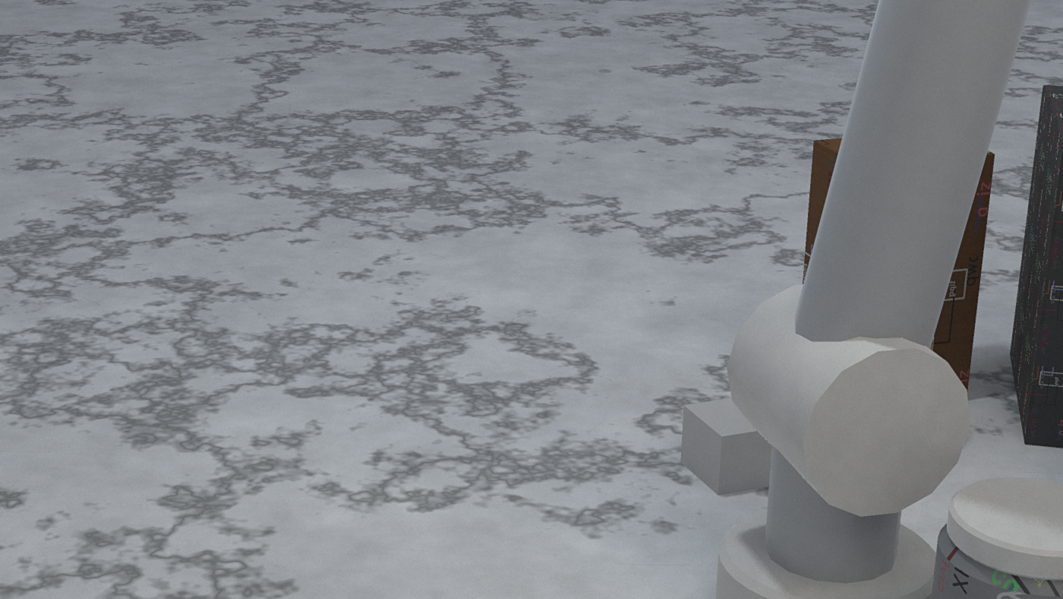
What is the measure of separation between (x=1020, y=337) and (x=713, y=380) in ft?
0.718

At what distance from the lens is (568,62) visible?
2.222 meters

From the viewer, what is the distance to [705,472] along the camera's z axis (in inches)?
42.38

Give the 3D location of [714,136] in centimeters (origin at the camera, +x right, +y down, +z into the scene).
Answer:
(19.9, -17.7, 188.6)

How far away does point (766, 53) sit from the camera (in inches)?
90.60

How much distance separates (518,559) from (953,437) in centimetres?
26.0

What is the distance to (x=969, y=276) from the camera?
3.862 feet

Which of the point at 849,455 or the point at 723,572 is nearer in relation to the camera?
the point at 849,455

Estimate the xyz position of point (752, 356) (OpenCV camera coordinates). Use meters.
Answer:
(0.115, 0.029, 0.901)

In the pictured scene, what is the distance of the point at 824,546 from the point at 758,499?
0.172m

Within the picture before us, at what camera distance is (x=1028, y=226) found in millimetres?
1241

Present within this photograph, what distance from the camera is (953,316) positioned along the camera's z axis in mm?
1184

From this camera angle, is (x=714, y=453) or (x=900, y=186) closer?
(x=900, y=186)

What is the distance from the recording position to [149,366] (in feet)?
4.069

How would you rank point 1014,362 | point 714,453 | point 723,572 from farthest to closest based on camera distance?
point 1014,362
point 714,453
point 723,572

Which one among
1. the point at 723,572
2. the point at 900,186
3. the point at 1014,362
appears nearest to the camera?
the point at 900,186

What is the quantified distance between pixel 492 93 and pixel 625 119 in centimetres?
19.1

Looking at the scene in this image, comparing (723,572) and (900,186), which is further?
(723,572)

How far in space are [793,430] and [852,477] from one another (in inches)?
1.50

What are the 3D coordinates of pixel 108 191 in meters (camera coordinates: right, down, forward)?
(-0.399, -0.101, 1.642)

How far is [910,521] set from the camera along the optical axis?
1.038 metres

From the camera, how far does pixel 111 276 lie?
1.418 meters

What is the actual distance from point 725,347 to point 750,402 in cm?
39.7
